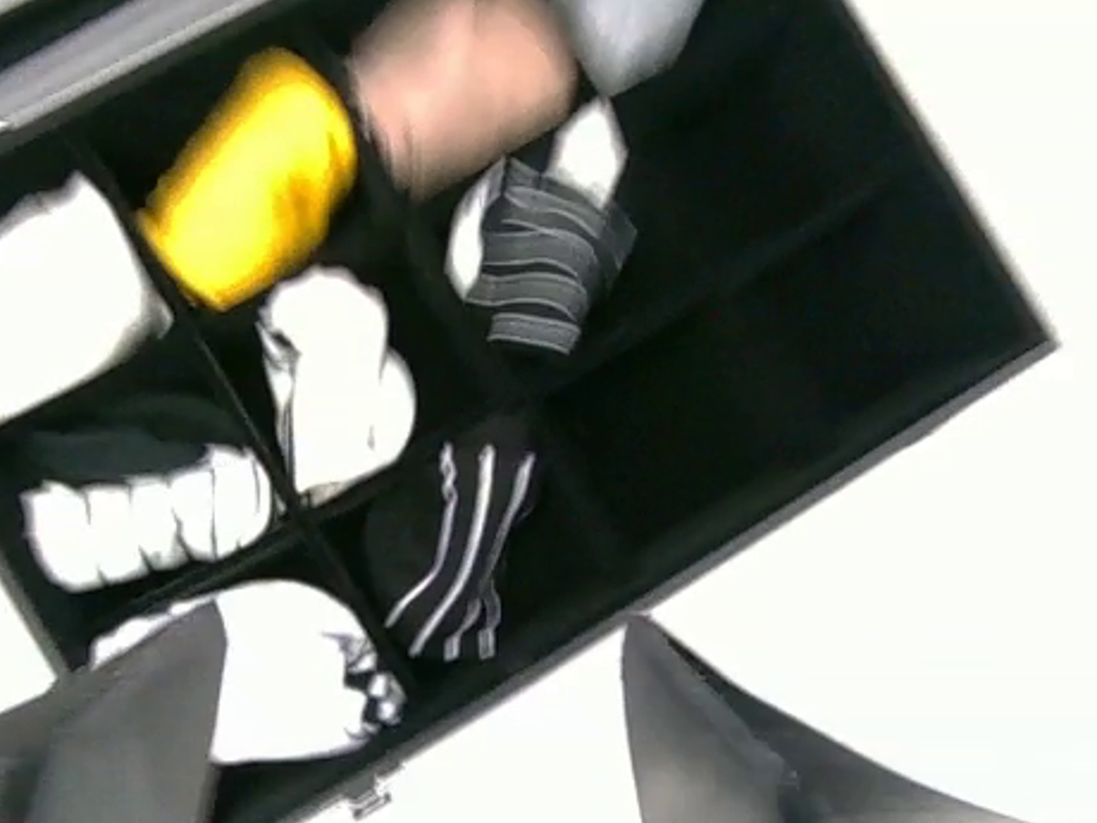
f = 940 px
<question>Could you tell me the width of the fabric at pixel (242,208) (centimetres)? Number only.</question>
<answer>5.9</answer>
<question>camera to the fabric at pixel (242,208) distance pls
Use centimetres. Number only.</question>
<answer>32.5</answer>
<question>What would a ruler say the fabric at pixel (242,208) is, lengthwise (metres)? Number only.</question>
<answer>0.087</answer>
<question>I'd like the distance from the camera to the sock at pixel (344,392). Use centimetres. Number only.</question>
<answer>32.7</answer>
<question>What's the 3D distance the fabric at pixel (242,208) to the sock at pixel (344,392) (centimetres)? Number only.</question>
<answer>7.4</answer>
